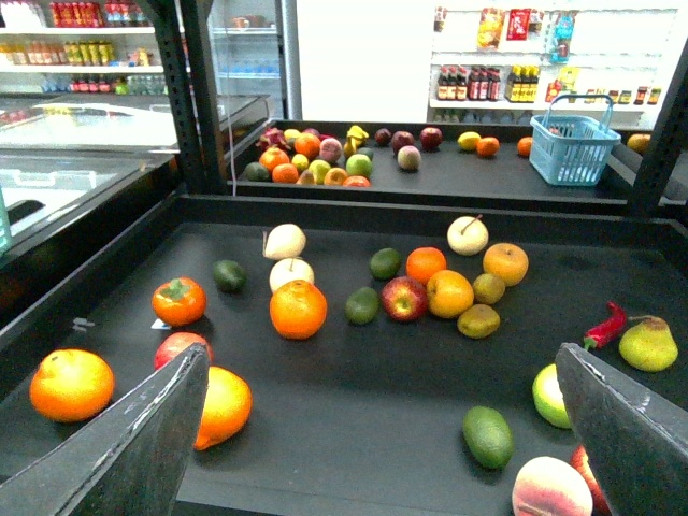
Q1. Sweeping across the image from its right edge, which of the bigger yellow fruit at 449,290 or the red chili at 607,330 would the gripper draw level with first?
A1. the red chili

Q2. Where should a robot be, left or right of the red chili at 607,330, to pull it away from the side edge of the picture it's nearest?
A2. left

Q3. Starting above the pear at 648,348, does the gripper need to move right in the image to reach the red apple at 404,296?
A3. no

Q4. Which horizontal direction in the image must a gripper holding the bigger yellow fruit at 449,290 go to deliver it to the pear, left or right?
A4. right

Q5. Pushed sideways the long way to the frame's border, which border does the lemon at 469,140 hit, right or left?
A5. left

